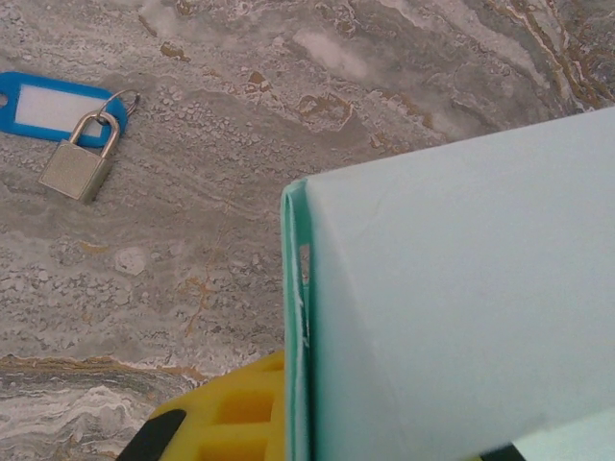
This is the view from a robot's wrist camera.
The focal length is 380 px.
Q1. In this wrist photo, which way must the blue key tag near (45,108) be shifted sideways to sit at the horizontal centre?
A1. right

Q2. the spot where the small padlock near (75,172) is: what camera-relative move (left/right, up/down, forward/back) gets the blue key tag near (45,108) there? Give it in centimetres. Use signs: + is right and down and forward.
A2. [1.5, 2.4, -0.6]

